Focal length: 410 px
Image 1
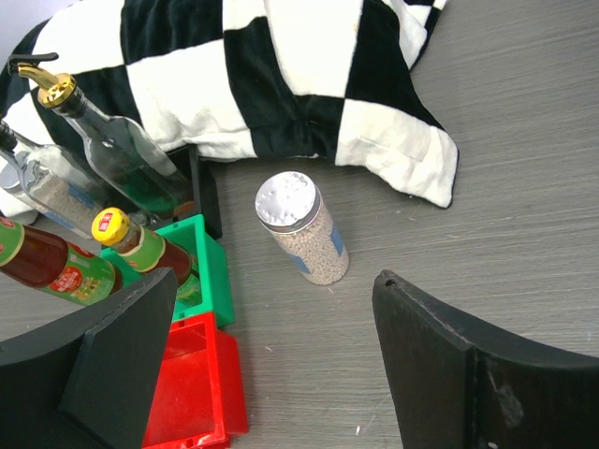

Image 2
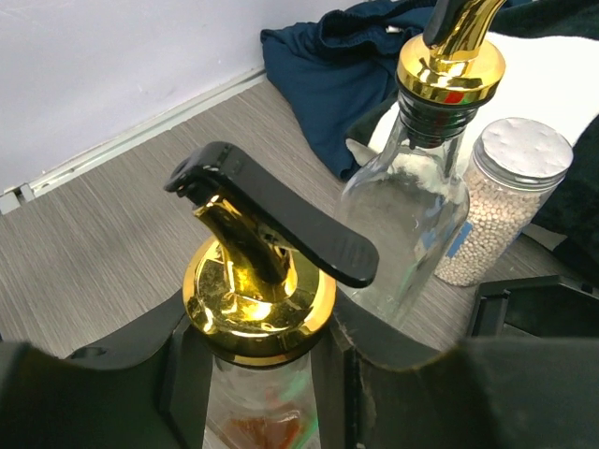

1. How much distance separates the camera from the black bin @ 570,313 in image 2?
31.9 centimeters
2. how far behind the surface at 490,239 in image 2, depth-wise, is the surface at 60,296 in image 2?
4.9 centimeters
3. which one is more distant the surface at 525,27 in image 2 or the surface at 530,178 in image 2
the surface at 525,27 in image 2
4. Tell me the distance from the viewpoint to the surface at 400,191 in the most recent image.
18.2 centimeters
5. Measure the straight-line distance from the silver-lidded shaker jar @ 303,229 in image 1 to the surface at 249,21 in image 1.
23.3 centimeters
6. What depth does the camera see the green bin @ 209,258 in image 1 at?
44.6 centimeters
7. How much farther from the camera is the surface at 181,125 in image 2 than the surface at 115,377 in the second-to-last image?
41.3 centimeters
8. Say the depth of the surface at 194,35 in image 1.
44.9 centimeters
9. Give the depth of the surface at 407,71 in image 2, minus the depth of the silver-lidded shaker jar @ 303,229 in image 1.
-21.7 centimeters
